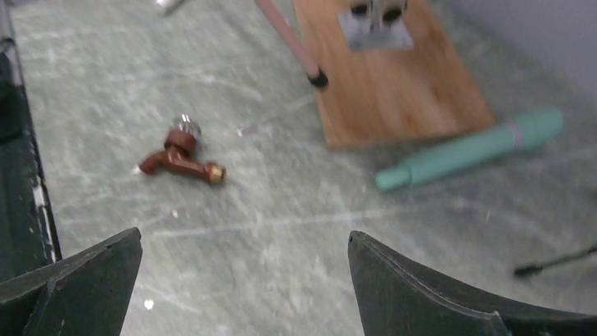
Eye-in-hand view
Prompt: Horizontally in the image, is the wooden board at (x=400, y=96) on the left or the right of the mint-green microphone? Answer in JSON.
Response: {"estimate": "left"}

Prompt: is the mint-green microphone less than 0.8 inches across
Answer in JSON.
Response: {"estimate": false}

